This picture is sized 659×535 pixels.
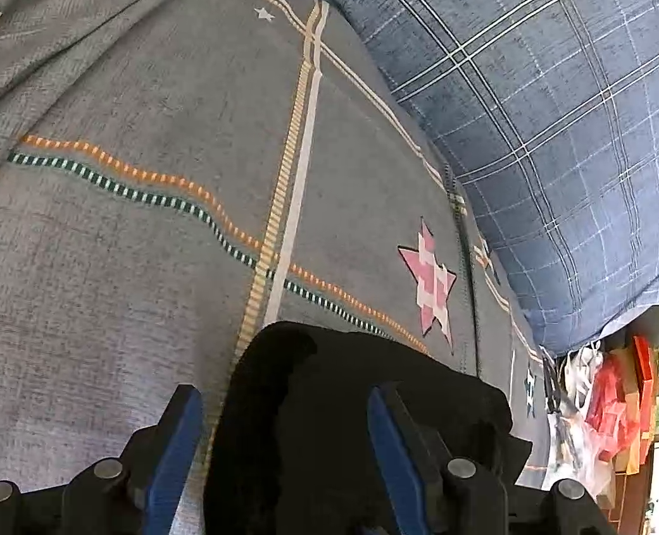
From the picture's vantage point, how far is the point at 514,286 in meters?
0.658

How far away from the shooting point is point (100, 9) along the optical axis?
0.124m

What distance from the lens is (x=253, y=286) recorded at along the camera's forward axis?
17.4cm

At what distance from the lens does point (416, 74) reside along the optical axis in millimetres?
377

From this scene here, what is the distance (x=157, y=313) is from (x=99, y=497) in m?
0.085

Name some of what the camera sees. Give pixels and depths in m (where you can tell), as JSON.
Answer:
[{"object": "grey patterned bedspread", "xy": [114, 257], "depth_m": 0.124}, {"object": "blue plaid pillow", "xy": [526, 67], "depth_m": 0.358}, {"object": "pink star", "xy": [429, 281], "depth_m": 0.311}, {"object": "black pants", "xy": [342, 448]}]

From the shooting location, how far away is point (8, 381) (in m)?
0.086

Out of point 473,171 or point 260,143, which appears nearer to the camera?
point 260,143

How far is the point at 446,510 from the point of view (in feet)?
0.214

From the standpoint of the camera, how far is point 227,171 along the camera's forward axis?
17.6 centimetres

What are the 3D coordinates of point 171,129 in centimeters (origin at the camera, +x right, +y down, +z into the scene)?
(-6.8, -6.3, 15.6)

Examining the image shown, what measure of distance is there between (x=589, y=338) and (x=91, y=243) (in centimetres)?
101.7

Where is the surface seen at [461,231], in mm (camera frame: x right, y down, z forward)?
(143, -40, 403)

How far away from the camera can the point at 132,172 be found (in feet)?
0.449

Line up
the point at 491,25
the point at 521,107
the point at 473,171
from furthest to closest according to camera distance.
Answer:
the point at 473,171 > the point at 521,107 > the point at 491,25

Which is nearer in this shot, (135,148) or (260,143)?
(135,148)

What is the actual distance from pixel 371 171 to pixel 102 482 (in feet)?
0.849

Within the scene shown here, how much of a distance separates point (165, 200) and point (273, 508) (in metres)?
0.139
